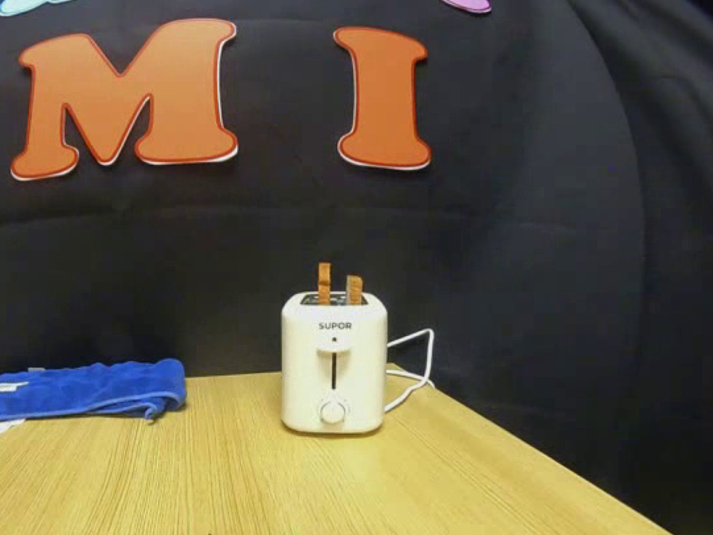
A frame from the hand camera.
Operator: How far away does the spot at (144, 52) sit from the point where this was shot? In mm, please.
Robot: Approximately 552 millimetres.
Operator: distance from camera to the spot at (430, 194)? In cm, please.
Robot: About 74.3 centimetres from the camera.
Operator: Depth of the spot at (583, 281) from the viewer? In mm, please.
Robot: Looks like 717 millimetres.
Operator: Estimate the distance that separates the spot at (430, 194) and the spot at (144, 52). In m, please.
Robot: 0.554 metres or so.
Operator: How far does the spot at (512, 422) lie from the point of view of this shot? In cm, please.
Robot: About 75.5 centimetres from the camera.
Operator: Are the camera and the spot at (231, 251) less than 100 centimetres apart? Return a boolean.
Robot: True
